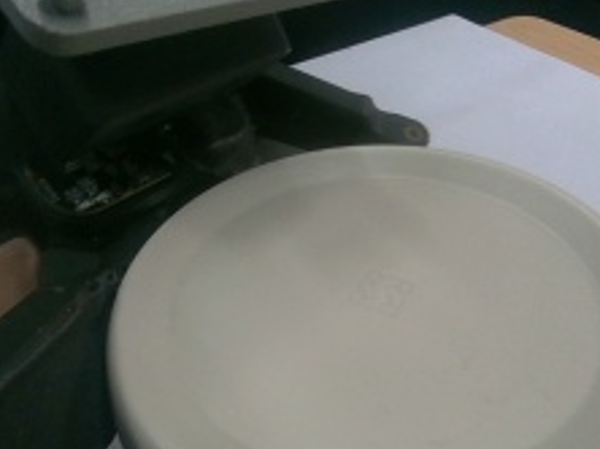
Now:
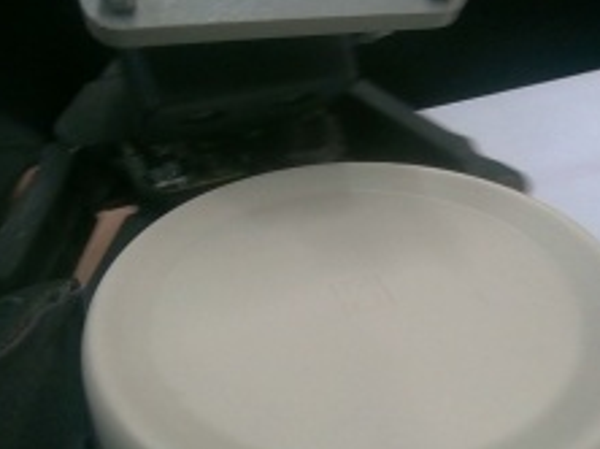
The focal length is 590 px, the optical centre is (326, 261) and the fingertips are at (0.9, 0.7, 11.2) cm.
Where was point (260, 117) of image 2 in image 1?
[178, 110]
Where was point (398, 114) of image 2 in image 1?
[305, 85]
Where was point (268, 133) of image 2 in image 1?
[180, 125]
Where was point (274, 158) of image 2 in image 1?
[199, 152]
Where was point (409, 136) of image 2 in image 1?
[315, 104]
